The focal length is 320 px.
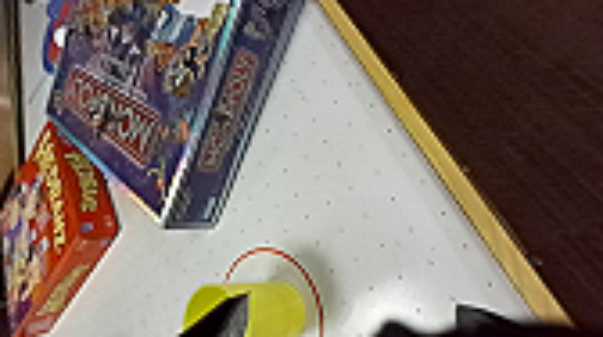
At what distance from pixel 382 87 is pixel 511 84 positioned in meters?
0.79

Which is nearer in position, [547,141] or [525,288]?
[525,288]

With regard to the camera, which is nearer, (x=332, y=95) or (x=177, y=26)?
(x=332, y=95)

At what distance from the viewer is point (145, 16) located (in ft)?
1.22

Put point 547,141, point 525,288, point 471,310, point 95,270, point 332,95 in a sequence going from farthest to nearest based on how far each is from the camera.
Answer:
point 547,141, point 95,270, point 332,95, point 525,288, point 471,310

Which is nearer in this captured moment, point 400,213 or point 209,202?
point 400,213

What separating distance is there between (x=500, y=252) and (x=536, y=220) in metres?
0.75

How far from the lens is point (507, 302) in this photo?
194mm

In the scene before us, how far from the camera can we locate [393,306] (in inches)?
9.21

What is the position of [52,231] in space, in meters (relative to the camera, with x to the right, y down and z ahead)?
(-0.374, 0.095, 0.487)

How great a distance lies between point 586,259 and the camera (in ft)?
2.35

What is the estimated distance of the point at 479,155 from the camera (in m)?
0.87

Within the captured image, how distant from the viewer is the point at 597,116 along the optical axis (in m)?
0.74

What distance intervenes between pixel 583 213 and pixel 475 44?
1.656 feet

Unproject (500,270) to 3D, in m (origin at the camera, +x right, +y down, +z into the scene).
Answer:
(0.122, 0.063, 0.198)

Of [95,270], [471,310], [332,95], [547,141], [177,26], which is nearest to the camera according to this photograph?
[471,310]

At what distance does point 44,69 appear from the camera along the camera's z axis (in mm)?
765

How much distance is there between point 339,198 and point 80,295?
18.98 inches

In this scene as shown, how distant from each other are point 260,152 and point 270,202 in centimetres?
5.5

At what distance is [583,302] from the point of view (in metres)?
0.71

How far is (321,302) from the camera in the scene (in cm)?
26.8

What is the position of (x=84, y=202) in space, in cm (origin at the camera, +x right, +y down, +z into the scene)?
(-31.6, 5.0, 47.3)

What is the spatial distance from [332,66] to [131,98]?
238mm
